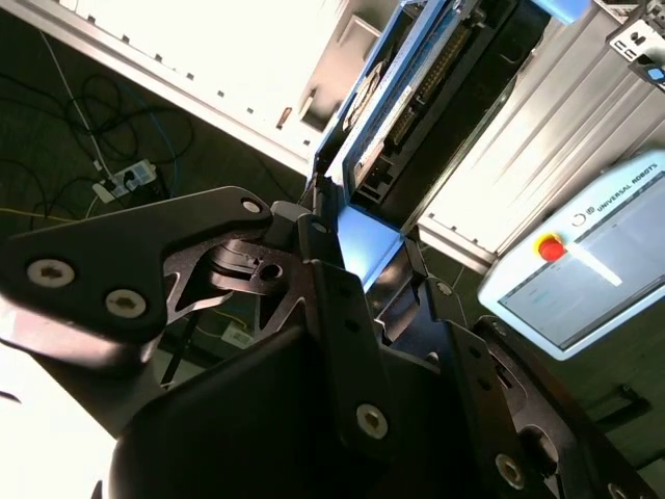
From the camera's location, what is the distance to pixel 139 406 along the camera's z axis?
0.06m

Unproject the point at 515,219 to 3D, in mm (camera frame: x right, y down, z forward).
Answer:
(260, -39, 575)

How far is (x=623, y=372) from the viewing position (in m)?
1.88

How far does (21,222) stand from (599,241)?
5.956 ft

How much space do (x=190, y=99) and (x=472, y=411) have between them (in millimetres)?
515

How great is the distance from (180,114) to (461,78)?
4.466 feet

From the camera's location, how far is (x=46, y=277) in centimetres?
6.4

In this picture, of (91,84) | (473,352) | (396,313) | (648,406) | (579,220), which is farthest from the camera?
(648,406)

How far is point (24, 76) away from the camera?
1263mm

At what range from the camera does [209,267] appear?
0.342 ft

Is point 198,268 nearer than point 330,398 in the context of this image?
No

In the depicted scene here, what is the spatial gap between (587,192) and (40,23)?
682 mm

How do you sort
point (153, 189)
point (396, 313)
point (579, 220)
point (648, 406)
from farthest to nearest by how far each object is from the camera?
point (648, 406) > point (153, 189) > point (579, 220) > point (396, 313)

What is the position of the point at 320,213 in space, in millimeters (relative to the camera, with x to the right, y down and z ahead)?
(-3, -11, 130)

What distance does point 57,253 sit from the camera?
0.224 ft

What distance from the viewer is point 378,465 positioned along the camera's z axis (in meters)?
0.06

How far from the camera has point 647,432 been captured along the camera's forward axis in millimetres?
2077

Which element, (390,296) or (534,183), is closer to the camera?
(390,296)

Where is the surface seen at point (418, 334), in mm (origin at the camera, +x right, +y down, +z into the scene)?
(24, 24, 113)

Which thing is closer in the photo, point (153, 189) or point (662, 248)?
point (662, 248)

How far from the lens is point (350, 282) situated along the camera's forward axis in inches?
3.81

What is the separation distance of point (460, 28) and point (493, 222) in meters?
0.50

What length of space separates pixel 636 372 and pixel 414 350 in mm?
2306
